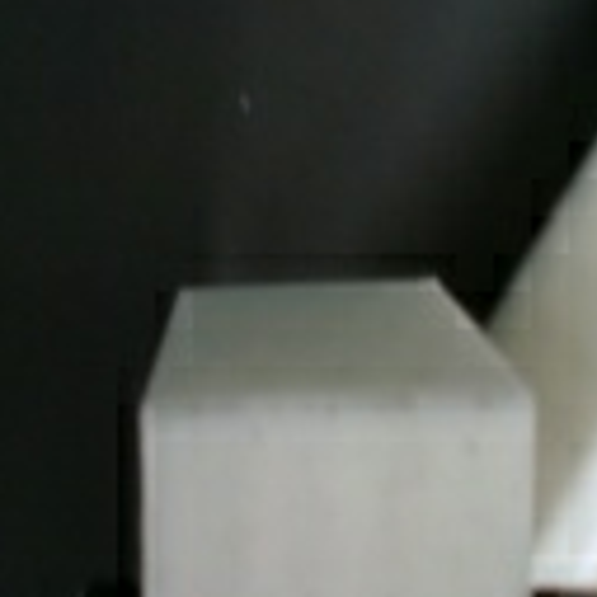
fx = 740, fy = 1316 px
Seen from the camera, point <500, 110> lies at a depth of 122 mm.
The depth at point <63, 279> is 112 mm.
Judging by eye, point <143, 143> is 113 mm from the camera.
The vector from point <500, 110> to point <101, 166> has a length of 64 mm.
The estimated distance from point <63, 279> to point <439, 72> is 62 mm.
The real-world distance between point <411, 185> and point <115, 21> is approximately 49 mm.
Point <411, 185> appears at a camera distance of 122 mm.
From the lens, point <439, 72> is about 120 mm away.
